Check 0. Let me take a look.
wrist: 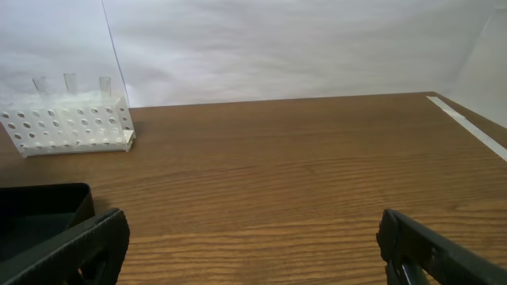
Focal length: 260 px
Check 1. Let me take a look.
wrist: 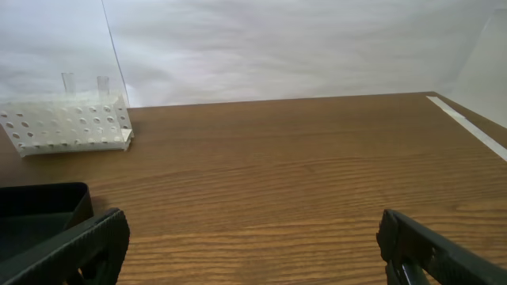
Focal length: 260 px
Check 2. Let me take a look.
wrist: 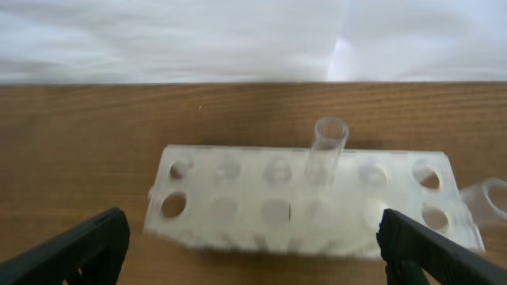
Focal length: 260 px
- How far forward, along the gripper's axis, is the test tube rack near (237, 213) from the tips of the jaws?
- 4.0 cm
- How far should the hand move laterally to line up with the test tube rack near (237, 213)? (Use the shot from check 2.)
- 1.3 cm to the left
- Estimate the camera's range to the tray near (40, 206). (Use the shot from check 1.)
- 32.0 cm
